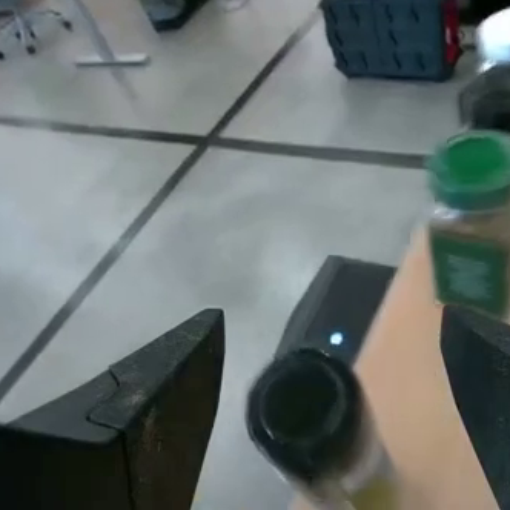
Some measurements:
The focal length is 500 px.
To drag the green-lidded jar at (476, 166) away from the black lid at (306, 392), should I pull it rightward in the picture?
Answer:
Yes.
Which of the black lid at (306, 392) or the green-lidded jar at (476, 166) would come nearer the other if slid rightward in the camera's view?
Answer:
The black lid.
